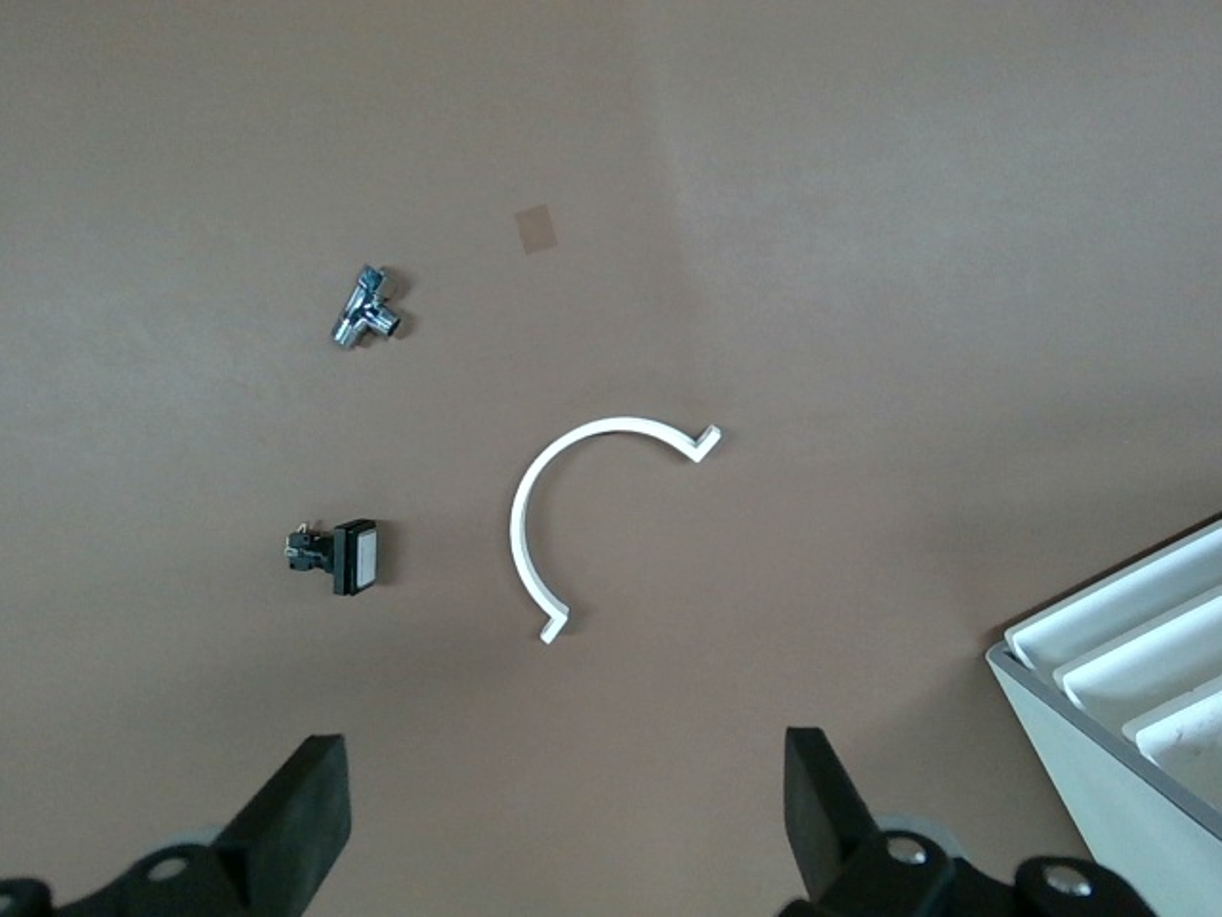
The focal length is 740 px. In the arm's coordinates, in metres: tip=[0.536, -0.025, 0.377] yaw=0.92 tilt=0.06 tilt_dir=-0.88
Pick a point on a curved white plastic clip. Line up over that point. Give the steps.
Curved white plastic clip: pixel (617, 425)
Spot straight below the gripper: (610, 476)
Error right in the image ≈ 0.007 m
Error up in the image ≈ 0.038 m
Image right, in the arm's axes = (cos(yaw), sin(yaw)) = (cos(0.92), sin(0.92)) = (0.606, 0.796)
Image up, in the arm's axes = (-sin(yaw), cos(yaw)) = (-0.796, 0.606)
Move = error right * image right + error up * image up = 0.007 * (0.606, 0.796) + 0.038 * (-0.796, 0.606) = (-0.026, 0.029) m
Target = tip + move = (0.536, -0.025) + (-0.026, 0.029) = (0.510, 0.004) m
Distance to move = sqrt((-0.026)^2 + 0.029^2) = 0.039 m
Lined up to begin with (within 0.02 m)? 0.039 >= 0.02, so no
